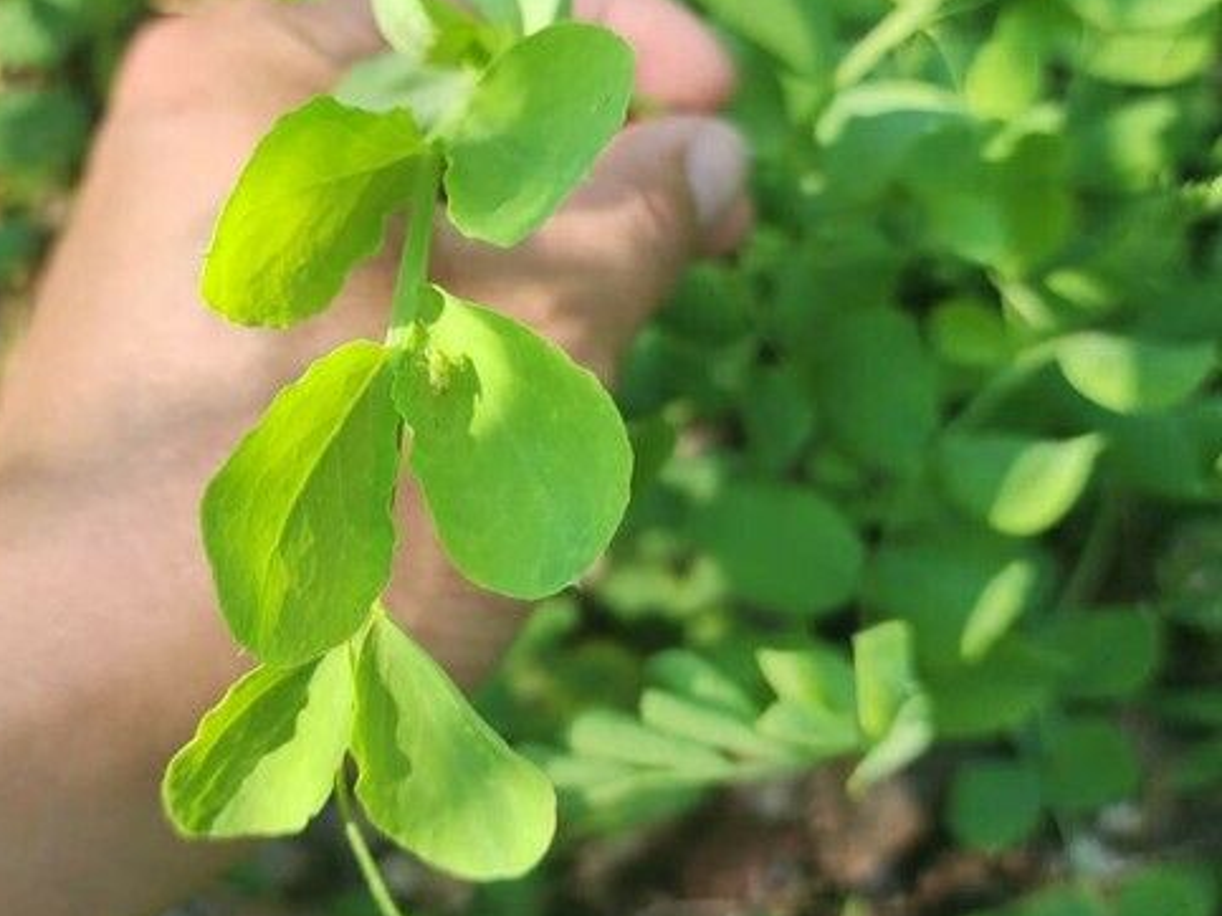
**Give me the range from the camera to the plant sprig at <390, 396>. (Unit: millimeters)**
335

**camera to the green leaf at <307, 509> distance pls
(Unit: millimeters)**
329

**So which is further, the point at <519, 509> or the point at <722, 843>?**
point at <722, 843>

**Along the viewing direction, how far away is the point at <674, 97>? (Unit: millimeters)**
488

